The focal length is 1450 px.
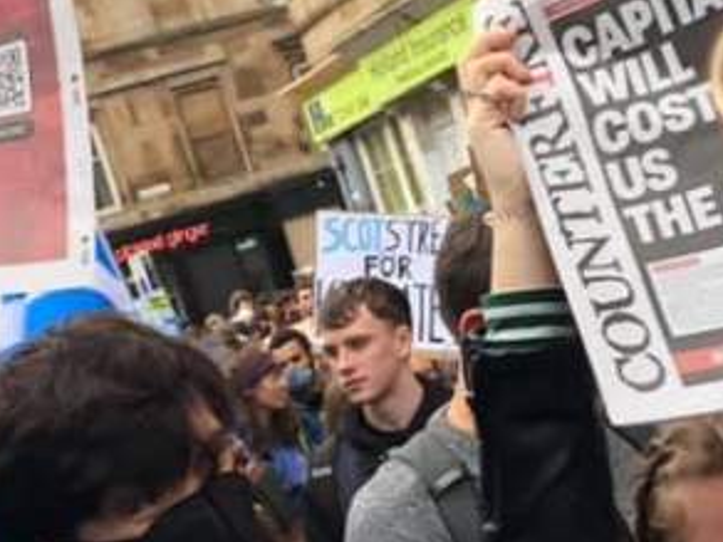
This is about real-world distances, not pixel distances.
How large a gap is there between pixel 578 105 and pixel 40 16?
0.67 metres

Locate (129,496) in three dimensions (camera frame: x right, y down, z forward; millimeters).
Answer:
(-263, 256, 1658)

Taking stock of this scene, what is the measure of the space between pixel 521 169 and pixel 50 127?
592 mm

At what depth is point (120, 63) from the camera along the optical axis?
32490 millimetres

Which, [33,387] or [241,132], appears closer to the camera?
[33,387]

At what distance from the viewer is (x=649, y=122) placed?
1788 millimetres

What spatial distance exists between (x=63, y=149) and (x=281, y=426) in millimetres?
5522

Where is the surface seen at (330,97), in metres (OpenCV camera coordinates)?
(-0.42, -2.36, 19.62)

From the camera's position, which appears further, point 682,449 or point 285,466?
point 285,466

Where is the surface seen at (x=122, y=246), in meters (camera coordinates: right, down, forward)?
(-5.30, -0.56, 32.24)

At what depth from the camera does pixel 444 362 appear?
18.7 feet

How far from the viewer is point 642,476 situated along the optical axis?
79.4 inches

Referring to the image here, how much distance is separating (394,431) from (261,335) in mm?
9108

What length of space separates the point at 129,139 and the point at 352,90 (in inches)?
590

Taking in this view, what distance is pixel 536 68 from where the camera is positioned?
1.81 meters

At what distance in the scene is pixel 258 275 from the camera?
33.9 m

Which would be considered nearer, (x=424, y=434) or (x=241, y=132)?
(x=424, y=434)

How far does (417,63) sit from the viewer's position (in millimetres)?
16567

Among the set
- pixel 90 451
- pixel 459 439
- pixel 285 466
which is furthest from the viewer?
pixel 285 466

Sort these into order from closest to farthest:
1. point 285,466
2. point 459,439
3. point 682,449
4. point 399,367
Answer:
point 682,449
point 459,439
point 399,367
point 285,466

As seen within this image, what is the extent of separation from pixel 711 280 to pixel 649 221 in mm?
106

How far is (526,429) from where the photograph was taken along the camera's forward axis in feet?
5.52

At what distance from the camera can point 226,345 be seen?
1281 centimetres
